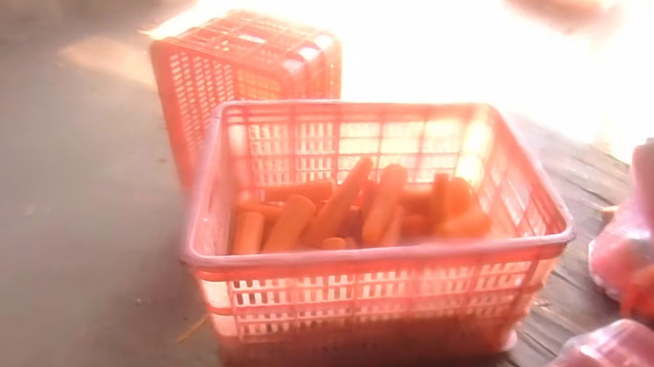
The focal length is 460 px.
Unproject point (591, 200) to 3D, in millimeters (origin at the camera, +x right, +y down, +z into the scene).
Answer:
(605, 39, 1013)

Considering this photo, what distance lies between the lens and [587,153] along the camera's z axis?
1160mm

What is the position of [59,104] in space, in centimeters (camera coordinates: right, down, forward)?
(-91.1, -27.0, 163.6)

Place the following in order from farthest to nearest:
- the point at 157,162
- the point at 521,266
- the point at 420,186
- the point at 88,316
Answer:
the point at 157,162
the point at 88,316
the point at 420,186
the point at 521,266

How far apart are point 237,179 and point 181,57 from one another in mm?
392

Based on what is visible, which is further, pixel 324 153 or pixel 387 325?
pixel 324 153

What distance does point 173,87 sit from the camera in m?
1.054

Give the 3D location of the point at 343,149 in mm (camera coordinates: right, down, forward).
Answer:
(32, -63, 850)

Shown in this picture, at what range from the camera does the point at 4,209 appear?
1.296 metres

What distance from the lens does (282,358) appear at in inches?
28.53

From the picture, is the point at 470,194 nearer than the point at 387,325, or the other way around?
the point at 387,325

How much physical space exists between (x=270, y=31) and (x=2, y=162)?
88.2 cm

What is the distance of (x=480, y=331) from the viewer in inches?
27.30

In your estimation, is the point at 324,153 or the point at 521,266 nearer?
the point at 521,266

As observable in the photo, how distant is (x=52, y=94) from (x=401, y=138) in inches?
56.86

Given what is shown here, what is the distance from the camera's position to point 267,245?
782 mm

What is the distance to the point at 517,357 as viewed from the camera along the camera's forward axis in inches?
28.59

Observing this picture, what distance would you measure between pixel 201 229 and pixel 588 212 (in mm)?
845

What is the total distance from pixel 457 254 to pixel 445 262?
18 millimetres

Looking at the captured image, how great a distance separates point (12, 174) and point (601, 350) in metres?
1.466

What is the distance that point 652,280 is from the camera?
674 mm

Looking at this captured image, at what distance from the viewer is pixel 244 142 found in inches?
32.21

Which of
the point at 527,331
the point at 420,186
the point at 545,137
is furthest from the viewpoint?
the point at 545,137
